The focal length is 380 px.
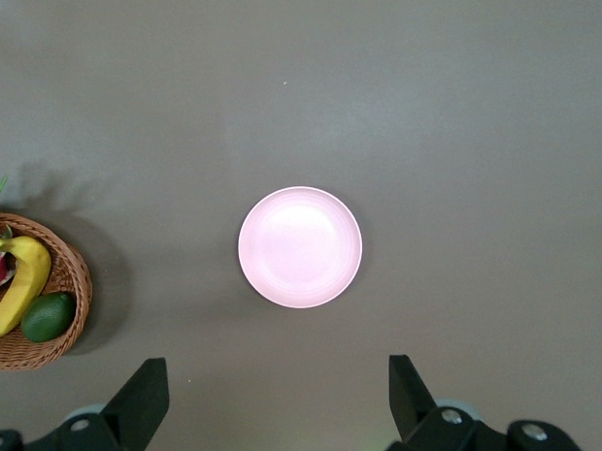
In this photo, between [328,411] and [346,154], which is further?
[328,411]

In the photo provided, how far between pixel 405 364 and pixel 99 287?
24.36 inches

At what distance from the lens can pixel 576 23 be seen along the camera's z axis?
22.89 inches

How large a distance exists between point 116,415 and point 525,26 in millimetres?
723

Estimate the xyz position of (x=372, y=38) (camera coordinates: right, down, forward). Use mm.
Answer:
(111, -292, 582)

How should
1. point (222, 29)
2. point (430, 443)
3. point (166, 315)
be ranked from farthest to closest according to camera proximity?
point (166, 315) → point (222, 29) → point (430, 443)

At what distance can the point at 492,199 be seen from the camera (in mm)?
615

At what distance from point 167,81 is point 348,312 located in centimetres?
47.4

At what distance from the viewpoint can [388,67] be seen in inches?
23.12

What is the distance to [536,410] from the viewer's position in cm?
66.3

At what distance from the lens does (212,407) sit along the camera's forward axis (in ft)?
2.150

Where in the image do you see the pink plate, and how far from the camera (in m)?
(301,247), 0.614 m

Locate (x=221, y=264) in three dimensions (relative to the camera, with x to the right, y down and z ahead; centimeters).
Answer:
(-13.1, 6.4, 62.3)

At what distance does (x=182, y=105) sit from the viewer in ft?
1.940

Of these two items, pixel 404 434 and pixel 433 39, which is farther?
pixel 433 39

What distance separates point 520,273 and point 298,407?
448 mm

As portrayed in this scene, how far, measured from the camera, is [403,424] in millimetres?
127

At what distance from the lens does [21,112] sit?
590 millimetres
